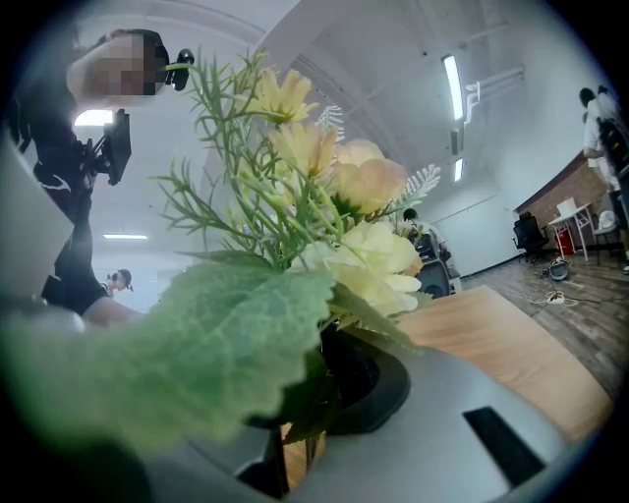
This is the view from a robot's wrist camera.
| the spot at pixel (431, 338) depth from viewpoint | 38.4 cm |
